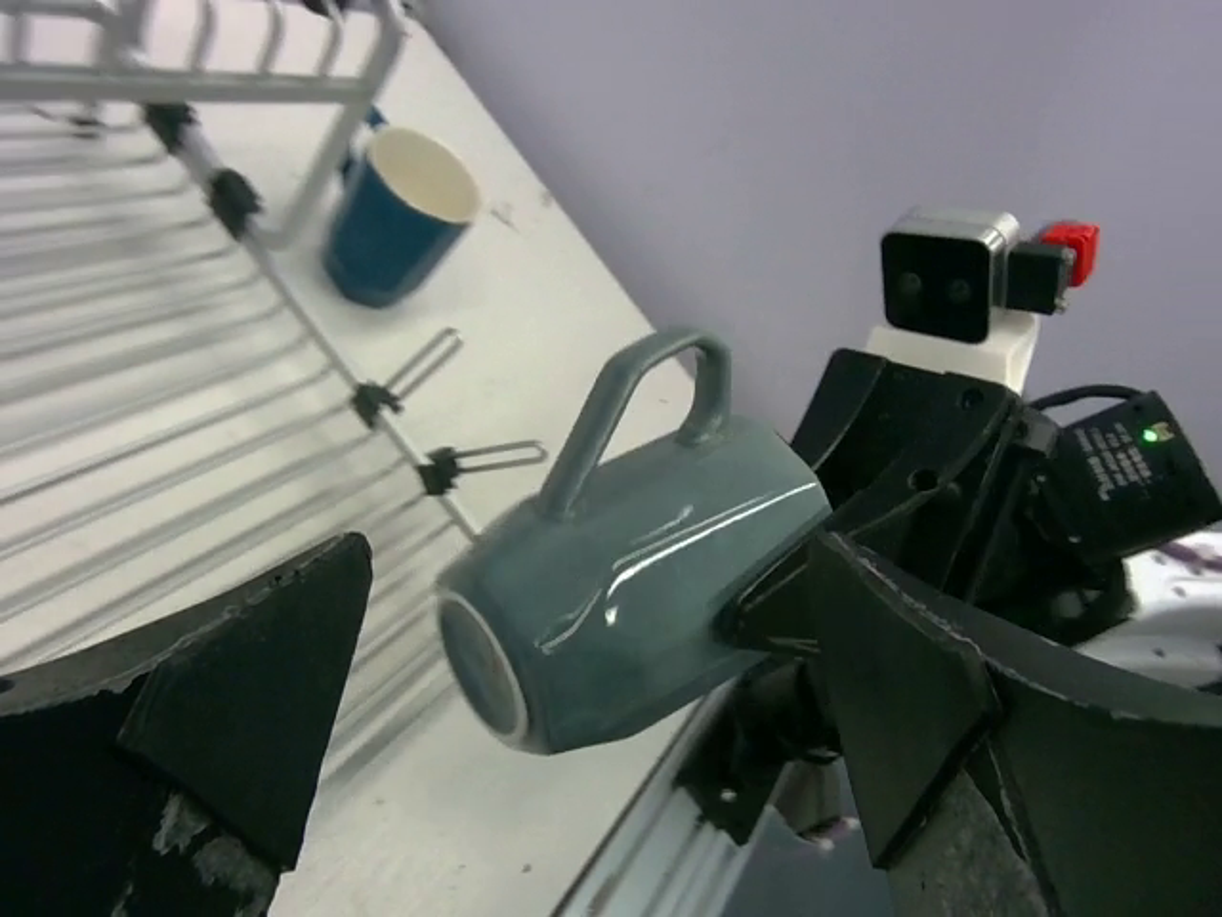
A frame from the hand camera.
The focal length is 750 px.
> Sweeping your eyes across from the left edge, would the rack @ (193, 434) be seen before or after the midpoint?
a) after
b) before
b
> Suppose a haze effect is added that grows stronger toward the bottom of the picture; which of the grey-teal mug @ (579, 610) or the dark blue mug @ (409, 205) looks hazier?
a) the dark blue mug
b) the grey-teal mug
b
